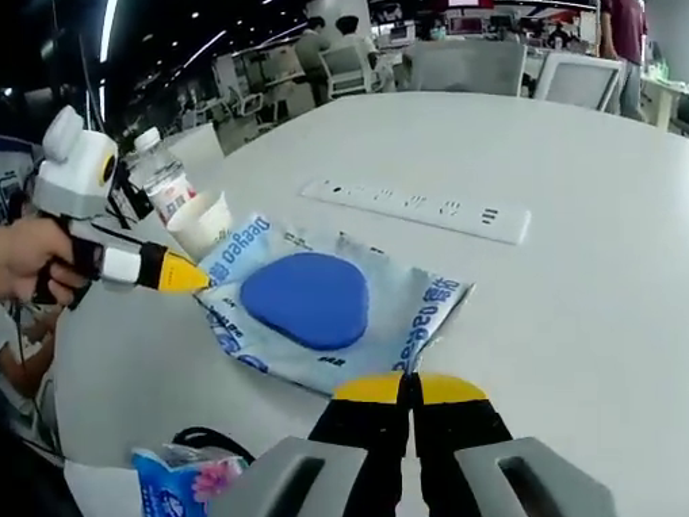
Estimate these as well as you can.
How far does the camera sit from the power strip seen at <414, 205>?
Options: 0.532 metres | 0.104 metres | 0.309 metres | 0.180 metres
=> 0.309 metres
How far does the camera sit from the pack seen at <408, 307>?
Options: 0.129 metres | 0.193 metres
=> 0.193 metres
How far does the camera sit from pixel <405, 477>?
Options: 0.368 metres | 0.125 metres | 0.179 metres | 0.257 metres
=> 0.125 metres
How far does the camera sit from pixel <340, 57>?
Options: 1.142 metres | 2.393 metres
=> 2.393 metres
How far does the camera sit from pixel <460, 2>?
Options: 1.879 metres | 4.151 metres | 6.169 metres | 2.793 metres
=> 1.879 metres
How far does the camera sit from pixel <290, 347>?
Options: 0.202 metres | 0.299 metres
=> 0.202 metres
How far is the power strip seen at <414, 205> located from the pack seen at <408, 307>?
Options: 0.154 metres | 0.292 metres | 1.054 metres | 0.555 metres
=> 0.154 metres
